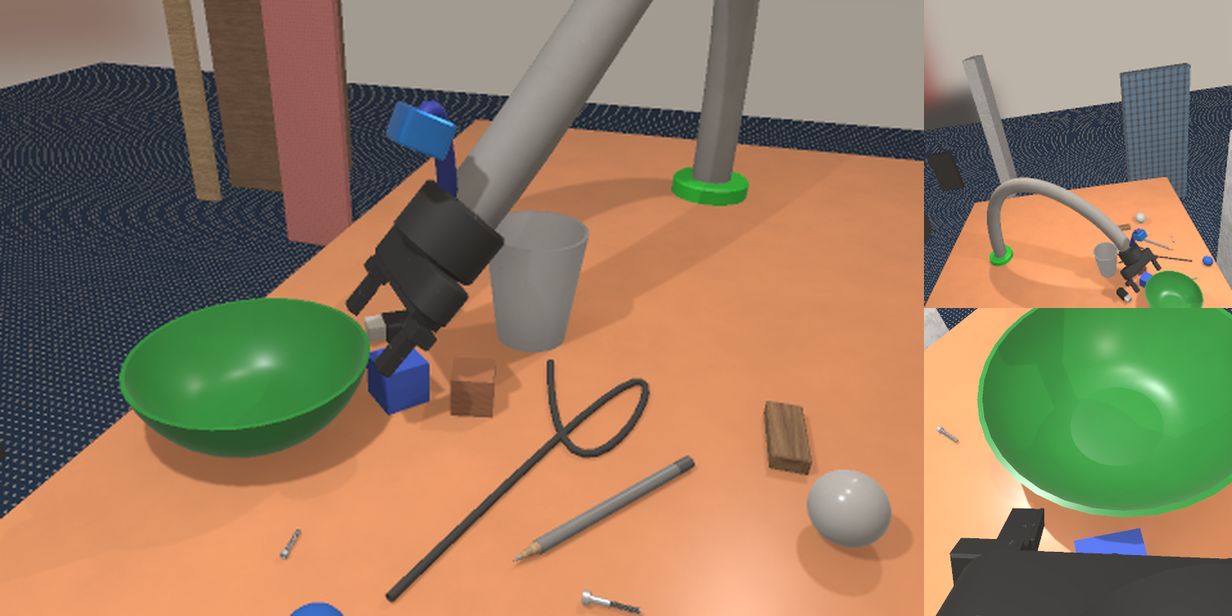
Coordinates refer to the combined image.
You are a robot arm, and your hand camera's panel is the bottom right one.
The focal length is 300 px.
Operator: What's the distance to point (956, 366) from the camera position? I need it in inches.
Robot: 10.0 in
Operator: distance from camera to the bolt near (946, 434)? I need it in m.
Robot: 0.220 m
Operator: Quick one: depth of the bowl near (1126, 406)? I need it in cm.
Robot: 21.6 cm
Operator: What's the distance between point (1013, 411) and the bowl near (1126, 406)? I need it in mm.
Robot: 82 mm
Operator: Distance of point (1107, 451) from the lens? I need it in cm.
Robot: 20.2 cm
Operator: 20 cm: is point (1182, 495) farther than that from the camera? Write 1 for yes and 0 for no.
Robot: 0
